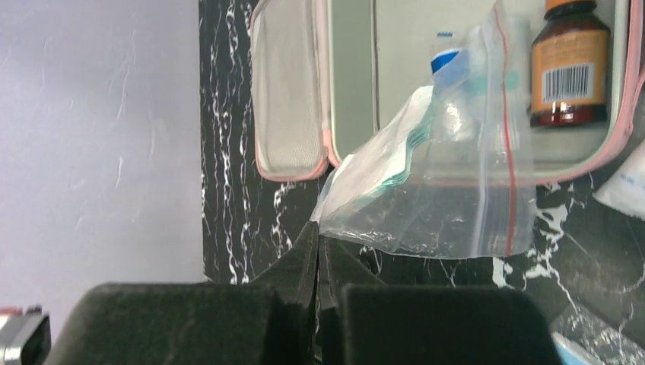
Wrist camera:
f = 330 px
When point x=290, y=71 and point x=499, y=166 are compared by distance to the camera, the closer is point x=499, y=166.
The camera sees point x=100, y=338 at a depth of 3.1 cm.
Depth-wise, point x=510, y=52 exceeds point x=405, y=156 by 11.1 cm.
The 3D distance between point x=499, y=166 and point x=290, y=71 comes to 25.8 cm.
